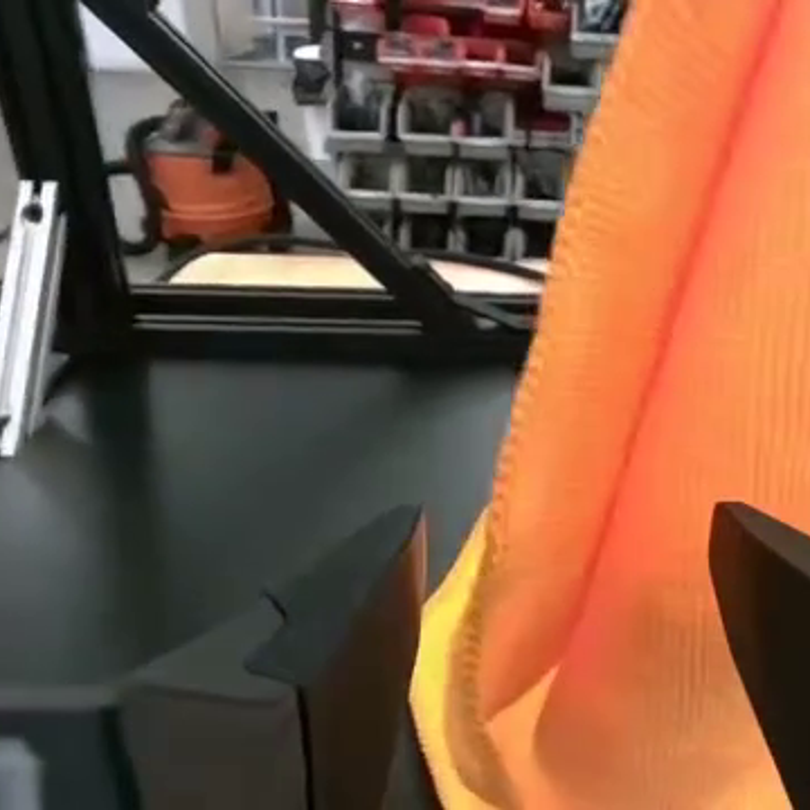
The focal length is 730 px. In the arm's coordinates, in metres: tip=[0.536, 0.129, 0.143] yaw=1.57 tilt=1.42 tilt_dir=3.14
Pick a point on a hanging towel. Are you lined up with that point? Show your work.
Hanging towel: at (718, 316)
Going straight down, the gripper lands: below the picture
Gap right in the picture ~ 0.026 m
Gap up in the picture ~ 0.028 m
Picture right, in the arm's axes = (cos(yaw), sin(yaw)) = (cos(1.57), sin(1.57)) = (0.001, 1.000)
Picture up, in the arm's axes = (-sin(yaw), cos(yaw)) = (-1.000, 0.001)
Move = gap right * picture right + gap up * picture up = 0.026 * (0.001, 1.000) + 0.028 * (-1.000, 0.001) = (-0.028, 0.026) m
New position = tip + move = (0.536, 0.129) + (-0.028, 0.026) = (0.508, 0.155) m
Distance to move = sqrt((-0.028)**2 + 0.026**2) = 0.038 m
Lined up (within 0.02 m)? 0.038 >= 0.02, so no
